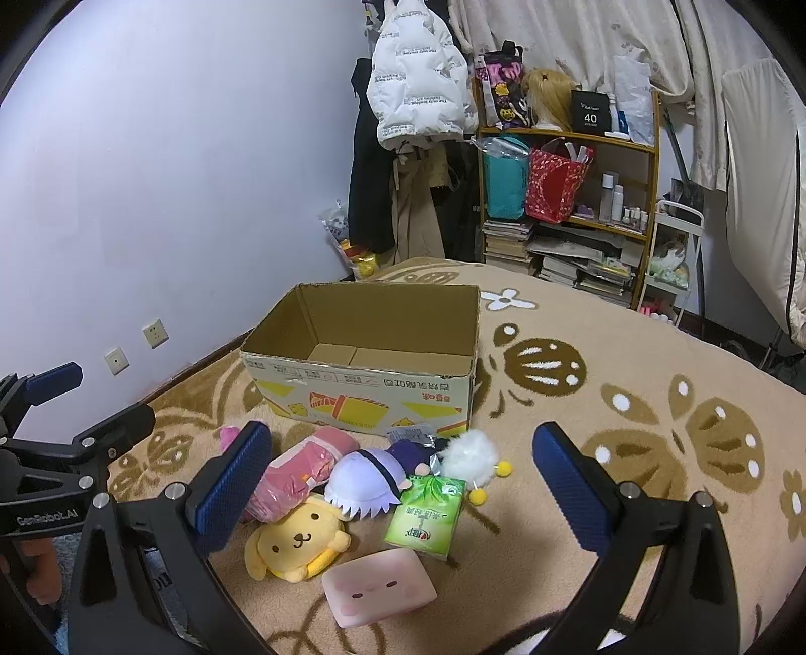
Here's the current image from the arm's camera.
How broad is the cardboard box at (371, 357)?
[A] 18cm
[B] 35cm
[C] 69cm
A
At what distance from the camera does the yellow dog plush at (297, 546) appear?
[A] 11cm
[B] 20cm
B
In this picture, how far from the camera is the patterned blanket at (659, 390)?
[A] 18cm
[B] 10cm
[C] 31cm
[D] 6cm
C
